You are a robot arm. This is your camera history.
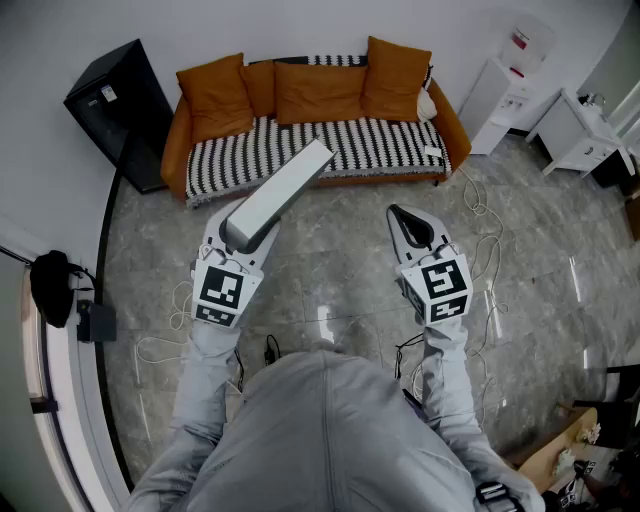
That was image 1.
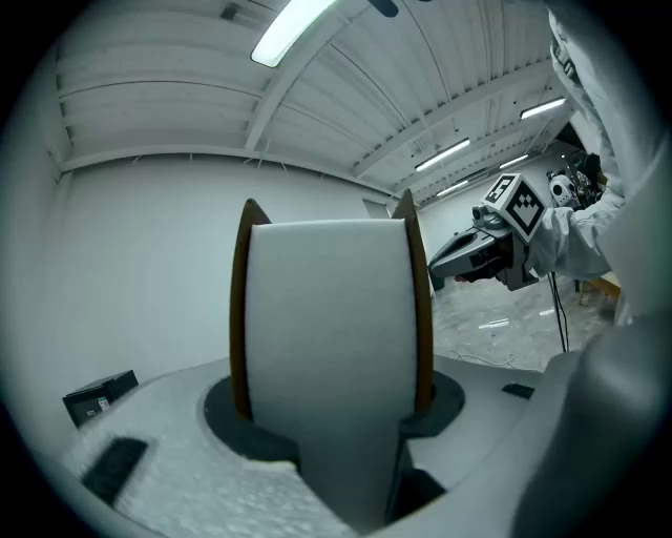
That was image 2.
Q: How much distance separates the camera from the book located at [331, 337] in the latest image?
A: 7.3 cm
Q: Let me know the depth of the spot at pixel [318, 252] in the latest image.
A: 8.2 cm
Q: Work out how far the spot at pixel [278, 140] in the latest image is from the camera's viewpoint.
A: 149.9 cm
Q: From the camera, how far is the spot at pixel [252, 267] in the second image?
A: 8.0 cm
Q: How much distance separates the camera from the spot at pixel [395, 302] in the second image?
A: 7.6 cm
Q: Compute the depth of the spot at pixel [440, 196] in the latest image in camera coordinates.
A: 477.0 cm
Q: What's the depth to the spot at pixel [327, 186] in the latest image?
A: 228.7 cm
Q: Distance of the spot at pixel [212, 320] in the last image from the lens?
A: 92.6 cm
